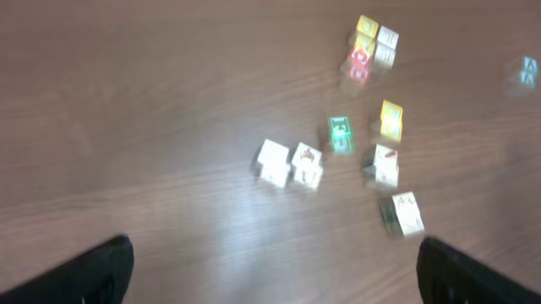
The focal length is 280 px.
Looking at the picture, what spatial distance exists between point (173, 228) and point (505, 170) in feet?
1.57

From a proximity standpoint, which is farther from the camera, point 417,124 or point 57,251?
point 417,124

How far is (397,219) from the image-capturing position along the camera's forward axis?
0.32 metres

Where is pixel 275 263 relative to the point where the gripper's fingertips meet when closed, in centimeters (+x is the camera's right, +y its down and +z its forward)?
(0.6, 9.1, 21.1)

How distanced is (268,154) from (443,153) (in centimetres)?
26.8

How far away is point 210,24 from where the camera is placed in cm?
37.2

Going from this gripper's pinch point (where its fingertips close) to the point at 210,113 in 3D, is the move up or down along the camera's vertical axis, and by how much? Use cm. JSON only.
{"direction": "up", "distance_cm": 8.2}

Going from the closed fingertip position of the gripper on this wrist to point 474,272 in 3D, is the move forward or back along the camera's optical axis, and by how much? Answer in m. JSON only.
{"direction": "back", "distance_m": 0.026}

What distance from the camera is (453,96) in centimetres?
42.9

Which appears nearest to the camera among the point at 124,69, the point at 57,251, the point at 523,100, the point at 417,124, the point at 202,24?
the point at 57,251

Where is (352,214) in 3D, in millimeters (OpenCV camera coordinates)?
(102, 78, 341)

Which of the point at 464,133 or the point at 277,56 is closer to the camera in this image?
the point at 277,56

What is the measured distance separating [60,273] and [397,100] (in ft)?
1.40

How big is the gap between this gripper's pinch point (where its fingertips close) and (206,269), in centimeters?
22.5

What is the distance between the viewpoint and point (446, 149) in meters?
0.40

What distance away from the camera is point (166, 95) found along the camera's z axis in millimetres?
332

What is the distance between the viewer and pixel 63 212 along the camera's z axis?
0.28m

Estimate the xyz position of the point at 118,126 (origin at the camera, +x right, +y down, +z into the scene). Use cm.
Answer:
(-17.3, -3.0, 31.1)

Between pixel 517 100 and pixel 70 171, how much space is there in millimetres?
659

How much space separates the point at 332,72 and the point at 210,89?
0.572ft

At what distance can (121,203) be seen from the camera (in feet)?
0.95

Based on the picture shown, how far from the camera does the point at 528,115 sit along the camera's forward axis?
0.45m

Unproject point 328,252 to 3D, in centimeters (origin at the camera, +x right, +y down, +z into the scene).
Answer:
(6.7, 11.7, 32.2)

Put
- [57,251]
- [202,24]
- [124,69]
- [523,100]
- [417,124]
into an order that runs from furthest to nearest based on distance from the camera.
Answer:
[523,100] > [417,124] > [202,24] > [124,69] > [57,251]

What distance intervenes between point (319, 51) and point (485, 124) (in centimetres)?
28.7

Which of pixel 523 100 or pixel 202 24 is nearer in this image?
pixel 202 24

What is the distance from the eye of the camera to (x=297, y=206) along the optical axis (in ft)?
1.08
